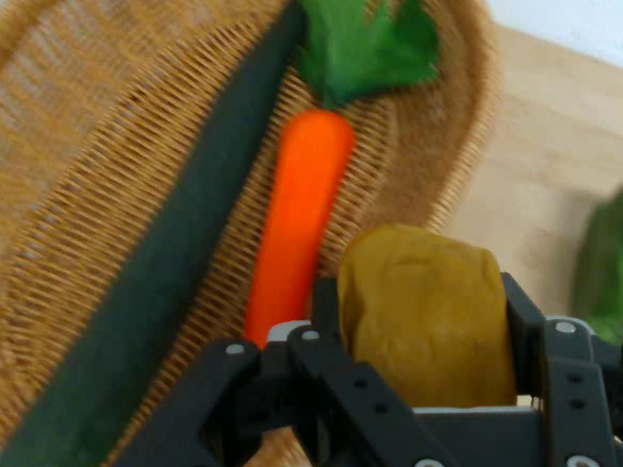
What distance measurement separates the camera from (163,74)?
40.4 centimetres

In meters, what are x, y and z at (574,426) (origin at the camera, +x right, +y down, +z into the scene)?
(0.042, 0.031, 0.103)

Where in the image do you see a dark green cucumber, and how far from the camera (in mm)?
(149, 289), 291 mm

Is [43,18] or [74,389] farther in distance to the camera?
[43,18]

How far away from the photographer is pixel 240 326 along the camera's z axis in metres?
0.34

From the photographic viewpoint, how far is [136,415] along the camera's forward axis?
0.910 ft

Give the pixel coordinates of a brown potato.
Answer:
(425, 312)

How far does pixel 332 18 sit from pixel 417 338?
0.861 ft

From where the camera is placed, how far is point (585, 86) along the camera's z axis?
0.38 metres

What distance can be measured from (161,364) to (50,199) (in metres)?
0.14

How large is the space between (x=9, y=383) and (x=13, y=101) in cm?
15.6

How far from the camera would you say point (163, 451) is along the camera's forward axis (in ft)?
0.35

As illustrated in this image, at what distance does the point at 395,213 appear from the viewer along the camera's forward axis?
1.112ft

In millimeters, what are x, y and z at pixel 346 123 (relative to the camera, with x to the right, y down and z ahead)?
(20, -61, 358)

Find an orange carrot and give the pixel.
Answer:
(298, 226)

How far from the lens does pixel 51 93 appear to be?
382mm

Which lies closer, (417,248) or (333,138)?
(417,248)

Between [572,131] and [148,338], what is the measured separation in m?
0.26

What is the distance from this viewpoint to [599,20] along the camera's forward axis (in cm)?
39.8

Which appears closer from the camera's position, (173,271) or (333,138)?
(173,271)
